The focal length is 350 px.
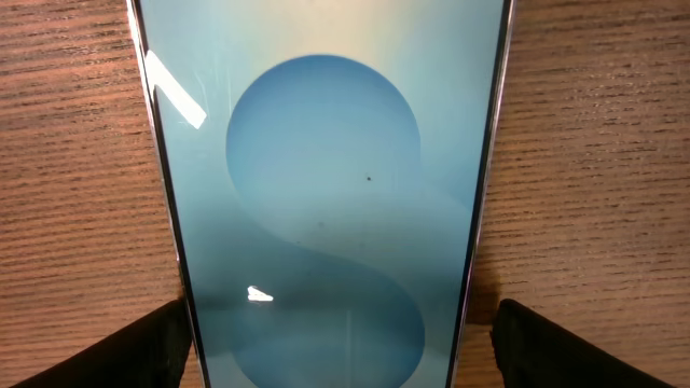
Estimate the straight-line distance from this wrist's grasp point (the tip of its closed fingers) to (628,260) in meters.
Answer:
0.081

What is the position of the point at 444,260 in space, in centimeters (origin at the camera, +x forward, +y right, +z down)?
(8.9, 2.5, 1.7)

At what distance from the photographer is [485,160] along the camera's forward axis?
0.082 metres

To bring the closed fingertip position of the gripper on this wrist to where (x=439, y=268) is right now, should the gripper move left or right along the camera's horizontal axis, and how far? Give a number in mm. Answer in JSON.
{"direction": "right", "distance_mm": 25}

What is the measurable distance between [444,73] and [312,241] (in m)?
0.049

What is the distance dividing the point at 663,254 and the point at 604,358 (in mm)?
55

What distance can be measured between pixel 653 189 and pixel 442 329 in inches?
2.58

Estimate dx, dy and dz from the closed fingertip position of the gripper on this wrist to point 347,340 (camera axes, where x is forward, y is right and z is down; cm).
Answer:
(0.1, 0.2, 0.6)

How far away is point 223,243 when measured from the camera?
0.086 m

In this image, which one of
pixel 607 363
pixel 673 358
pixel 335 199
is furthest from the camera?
pixel 673 358

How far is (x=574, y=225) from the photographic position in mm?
91

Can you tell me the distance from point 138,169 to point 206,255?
0.087ft

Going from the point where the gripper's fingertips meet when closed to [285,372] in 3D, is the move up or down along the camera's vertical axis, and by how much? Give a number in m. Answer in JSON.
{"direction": "down", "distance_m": 0.017}

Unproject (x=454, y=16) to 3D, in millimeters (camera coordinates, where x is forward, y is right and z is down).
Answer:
(70, 22, -36)

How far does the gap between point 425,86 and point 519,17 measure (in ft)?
0.081

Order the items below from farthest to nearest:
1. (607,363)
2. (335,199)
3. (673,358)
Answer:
1. (673,358)
2. (335,199)
3. (607,363)

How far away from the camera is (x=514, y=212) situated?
0.295ft

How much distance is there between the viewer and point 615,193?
0.290ft

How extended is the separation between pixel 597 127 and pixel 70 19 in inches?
4.70

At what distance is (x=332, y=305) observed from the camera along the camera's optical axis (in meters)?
0.092

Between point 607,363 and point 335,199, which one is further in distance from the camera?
point 335,199

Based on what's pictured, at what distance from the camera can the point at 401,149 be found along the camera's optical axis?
7.8cm

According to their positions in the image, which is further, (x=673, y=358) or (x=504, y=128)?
(x=673, y=358)

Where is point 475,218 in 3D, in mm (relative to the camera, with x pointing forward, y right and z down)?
(87, 32, 6)

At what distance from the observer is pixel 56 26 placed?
7.2 cm

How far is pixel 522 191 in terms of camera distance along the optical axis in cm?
8.8
